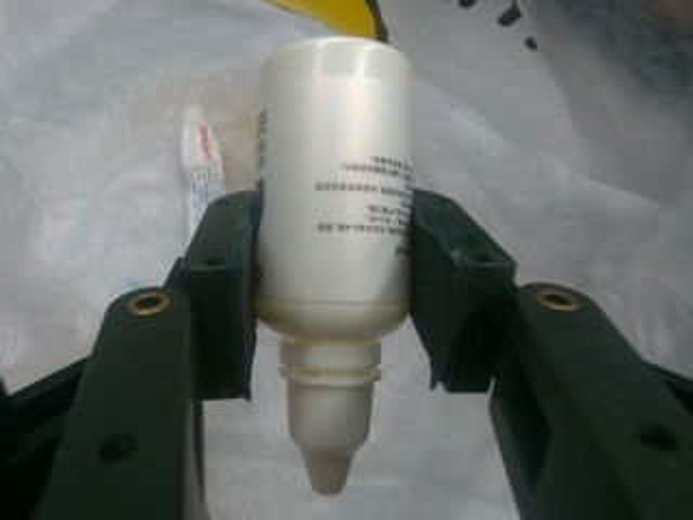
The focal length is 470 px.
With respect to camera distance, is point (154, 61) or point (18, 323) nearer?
point (18, 323)

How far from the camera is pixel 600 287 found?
0.252m

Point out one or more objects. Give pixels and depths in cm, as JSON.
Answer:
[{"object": "white squeeze bottle", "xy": [336, 183], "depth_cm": 8.8}, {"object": "thin white tube", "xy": [202, 163], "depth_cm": 24.2}]

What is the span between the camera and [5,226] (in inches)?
8.07

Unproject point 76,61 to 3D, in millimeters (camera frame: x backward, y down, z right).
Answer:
(-244, -109, -147)

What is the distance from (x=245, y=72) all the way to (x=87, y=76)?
3.66 inches

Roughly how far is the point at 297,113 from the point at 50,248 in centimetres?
17.3

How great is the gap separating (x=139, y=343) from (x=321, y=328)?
0.039 metres

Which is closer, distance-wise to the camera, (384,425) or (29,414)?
(29,414)

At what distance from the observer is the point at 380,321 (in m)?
0.093

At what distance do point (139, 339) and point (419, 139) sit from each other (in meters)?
0.256

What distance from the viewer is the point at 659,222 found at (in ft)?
0.946

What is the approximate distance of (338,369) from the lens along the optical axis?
0.312 ft

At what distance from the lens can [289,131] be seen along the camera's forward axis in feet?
0.295

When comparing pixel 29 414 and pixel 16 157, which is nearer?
pixel 29 414

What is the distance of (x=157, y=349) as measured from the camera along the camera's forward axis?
2.37 inches

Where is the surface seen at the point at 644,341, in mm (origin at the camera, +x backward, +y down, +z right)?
(-245, 40, 146)

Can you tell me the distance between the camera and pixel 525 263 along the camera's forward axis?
0.252m
